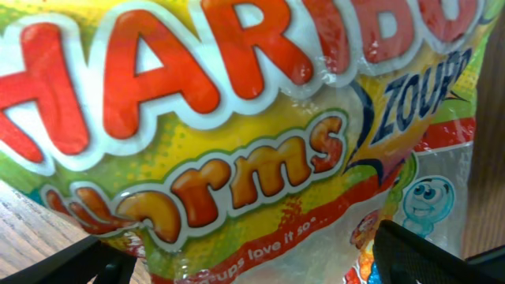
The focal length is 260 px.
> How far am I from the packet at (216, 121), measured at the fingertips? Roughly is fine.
6cm
